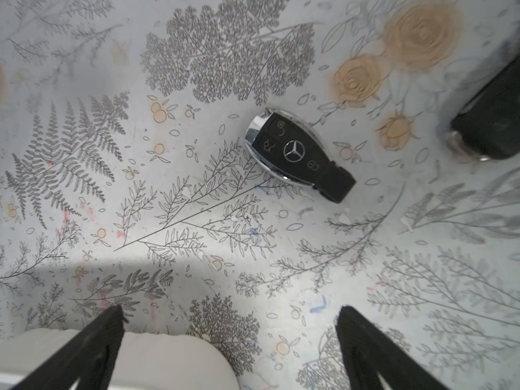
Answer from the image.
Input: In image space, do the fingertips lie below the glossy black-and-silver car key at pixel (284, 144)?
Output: yes
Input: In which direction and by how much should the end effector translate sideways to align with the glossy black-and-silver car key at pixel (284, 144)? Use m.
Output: 0.034 m right
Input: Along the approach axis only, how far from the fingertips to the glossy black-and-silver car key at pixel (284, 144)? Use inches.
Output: around 3.0 in
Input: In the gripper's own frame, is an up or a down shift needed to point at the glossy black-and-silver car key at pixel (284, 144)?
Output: up
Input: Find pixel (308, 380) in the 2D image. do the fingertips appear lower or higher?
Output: higher
